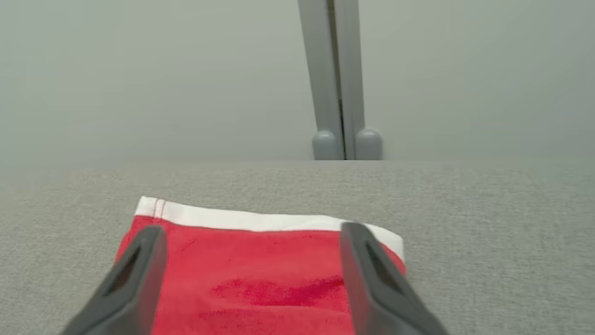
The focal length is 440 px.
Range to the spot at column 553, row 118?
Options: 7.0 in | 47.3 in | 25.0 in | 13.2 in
25.0 in
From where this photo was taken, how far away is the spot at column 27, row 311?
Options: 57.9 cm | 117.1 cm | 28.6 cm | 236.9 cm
28.6 cm
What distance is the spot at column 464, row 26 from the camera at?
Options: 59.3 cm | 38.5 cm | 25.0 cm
59.3 cm
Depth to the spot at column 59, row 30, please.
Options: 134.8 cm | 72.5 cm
72.5 cm
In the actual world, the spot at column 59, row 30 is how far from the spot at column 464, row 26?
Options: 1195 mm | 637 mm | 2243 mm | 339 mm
637 mm
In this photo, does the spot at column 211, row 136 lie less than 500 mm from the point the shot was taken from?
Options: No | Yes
No
